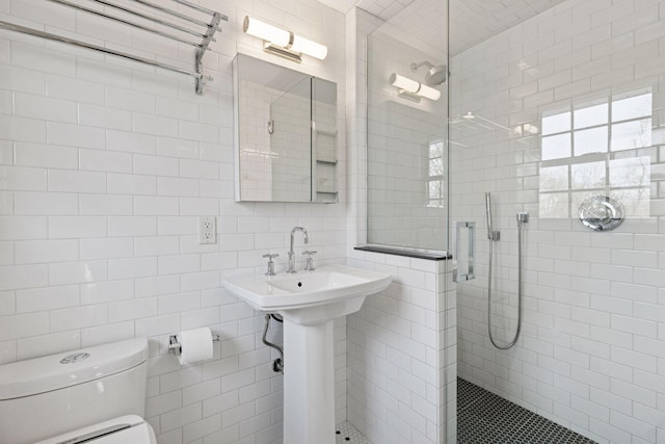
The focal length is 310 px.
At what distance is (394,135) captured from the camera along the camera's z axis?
6.30ft

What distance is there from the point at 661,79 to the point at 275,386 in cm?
242

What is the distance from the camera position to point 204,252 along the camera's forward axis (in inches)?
59.0

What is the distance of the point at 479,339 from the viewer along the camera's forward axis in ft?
5.75

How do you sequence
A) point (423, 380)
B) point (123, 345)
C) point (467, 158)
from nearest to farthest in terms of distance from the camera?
point (123, 345)
point (423, 380)
point (467, 158)

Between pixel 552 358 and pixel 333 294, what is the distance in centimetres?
143

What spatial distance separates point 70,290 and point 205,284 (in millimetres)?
501

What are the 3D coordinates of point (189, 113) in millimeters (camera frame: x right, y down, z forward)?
(-665, -503, 1455)

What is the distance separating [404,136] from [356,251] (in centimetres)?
75

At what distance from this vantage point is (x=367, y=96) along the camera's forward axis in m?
2.01

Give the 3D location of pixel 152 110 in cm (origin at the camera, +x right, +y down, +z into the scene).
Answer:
(-79, -49, 137)

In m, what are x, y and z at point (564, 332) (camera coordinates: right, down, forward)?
(1.30, 0.61, 1.75)

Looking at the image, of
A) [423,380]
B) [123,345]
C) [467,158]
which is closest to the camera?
[123,345]

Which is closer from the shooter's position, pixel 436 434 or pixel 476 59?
pixel 436 434

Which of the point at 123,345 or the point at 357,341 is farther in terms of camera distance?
the point at 357,341

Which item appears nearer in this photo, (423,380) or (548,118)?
(423,380)

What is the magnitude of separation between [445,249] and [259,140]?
3.56 feet

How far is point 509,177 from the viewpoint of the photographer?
6.22 ft

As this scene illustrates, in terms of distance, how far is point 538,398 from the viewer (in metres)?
1.74

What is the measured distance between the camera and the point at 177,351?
1.38 meters

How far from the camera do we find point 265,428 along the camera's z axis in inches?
66.2

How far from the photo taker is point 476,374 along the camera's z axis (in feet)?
5.49

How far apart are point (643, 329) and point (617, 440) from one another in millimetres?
572
